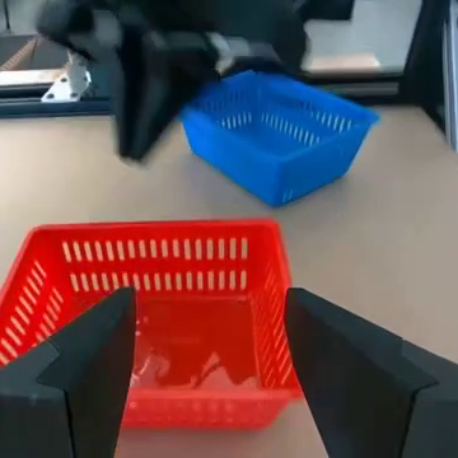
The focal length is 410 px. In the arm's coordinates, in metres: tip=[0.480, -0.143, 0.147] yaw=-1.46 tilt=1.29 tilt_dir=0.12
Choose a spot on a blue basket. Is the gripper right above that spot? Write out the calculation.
Blue basket: pixel (277, 127)
Going straight down, the gripper lands: below the image
Error right in the image ≈ 0.094 m
Error up in the image ≈ 0.330 m
Image right, in the arm's axes = (cos(yaw), sin(yaw)) = (cos(-1.46), sin(-1.46)) = (0.111, -0.994)
Image up, in the arm's axes = (-sin(yaw), cos(yaw)) = (0.994, 0.111)
Move = error right × image right + error up × image up = 0.094 × (0.111, -0.994) + 0.330 × (0.994, 0.111) = (0.338, -0.057) m
Goal = tip + move = (0.480, -0.143) + (0.338, -0.057) = (0.818, -0.200) m
Distance to move = √(0.338² + (-0.057)²) = 0.343 m
Lined up (within 0.02 m)? 0.343 ≥ 0.02, so no
